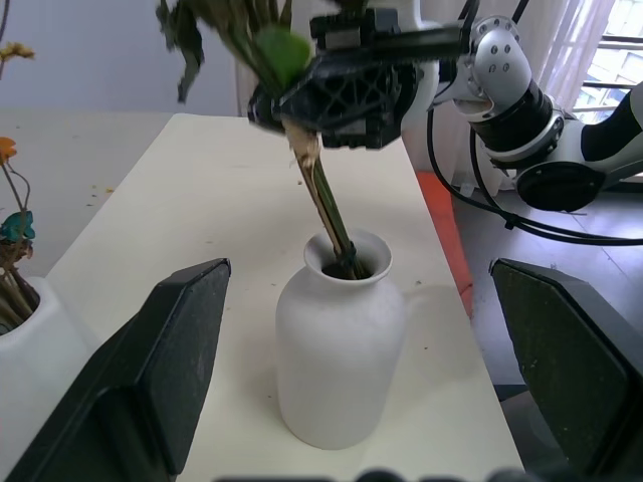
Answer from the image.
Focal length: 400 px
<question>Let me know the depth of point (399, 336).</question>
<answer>8.4 inches</answer>
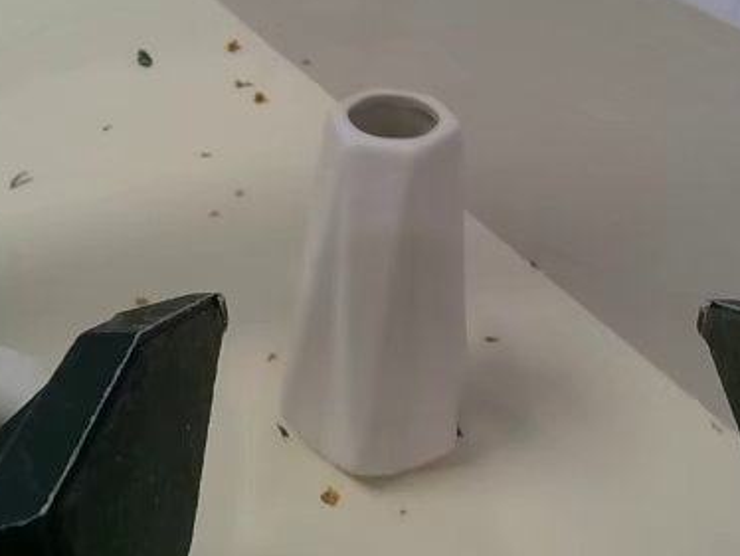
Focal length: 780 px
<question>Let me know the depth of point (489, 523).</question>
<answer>11.7 inches</answer>
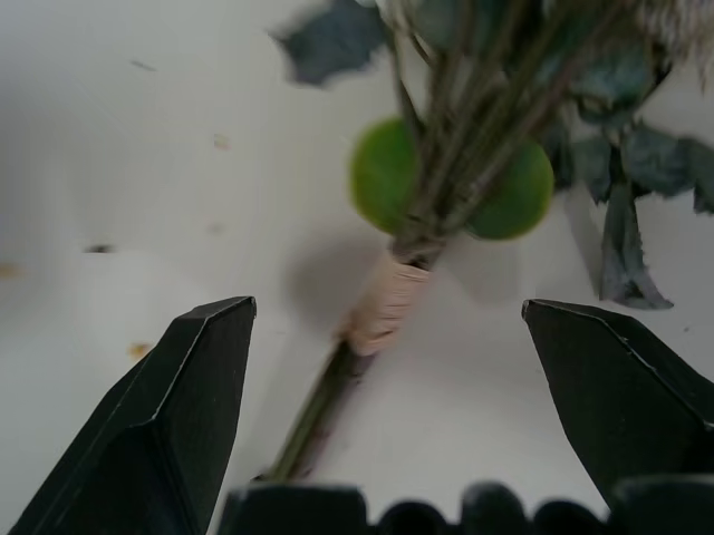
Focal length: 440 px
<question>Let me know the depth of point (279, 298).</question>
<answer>4.6 inches</answer>
